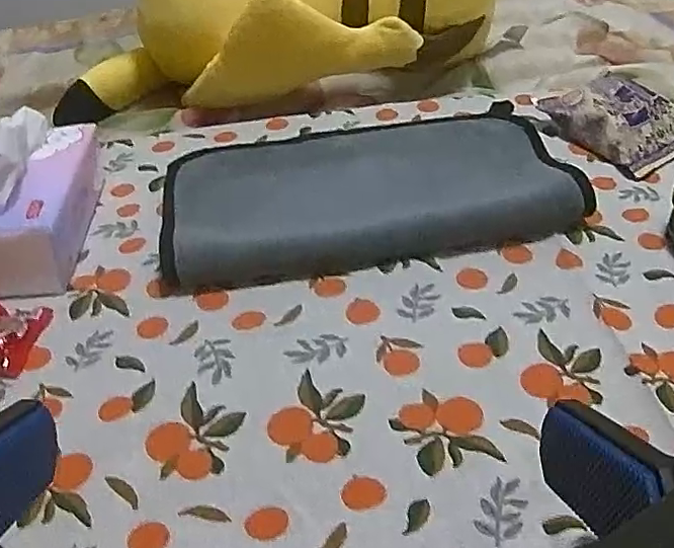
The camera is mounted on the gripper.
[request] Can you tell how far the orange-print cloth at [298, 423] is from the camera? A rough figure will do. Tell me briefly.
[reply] Close to 395 millimetres.
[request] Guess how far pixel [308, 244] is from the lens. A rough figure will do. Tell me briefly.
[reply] Close to 493 millimetres.
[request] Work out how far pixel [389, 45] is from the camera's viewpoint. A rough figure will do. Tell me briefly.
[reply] 706 millimetres, roughly.
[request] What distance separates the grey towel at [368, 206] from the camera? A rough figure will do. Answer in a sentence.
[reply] The depth is 531 millimetres.
